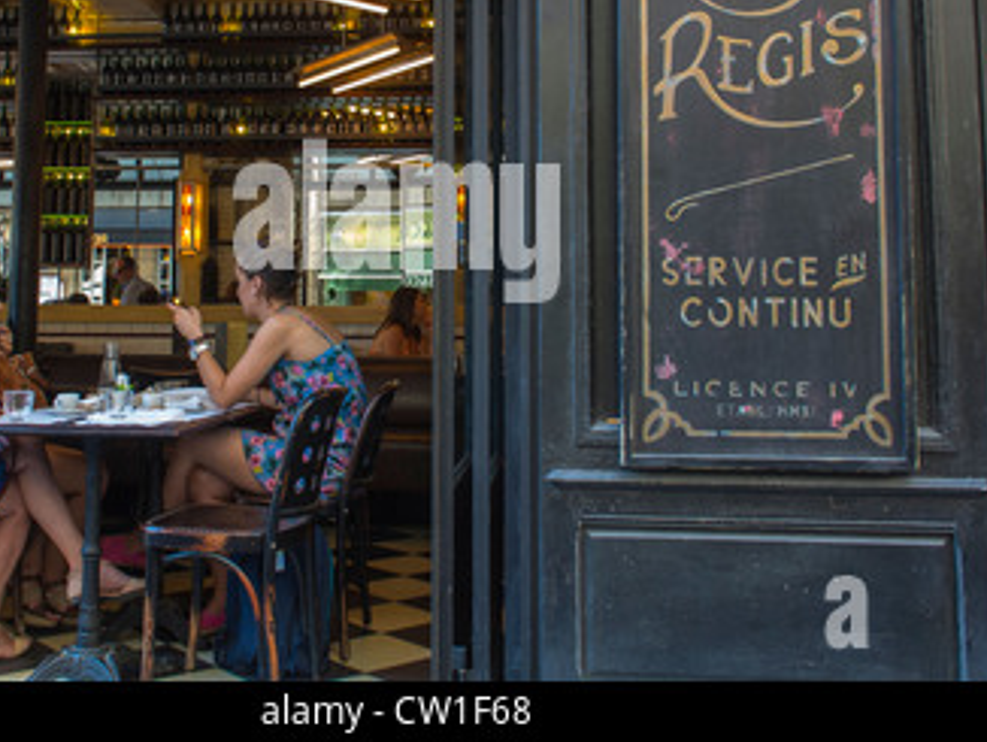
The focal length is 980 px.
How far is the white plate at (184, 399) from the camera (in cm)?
353.7
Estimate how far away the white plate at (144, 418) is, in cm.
308.9
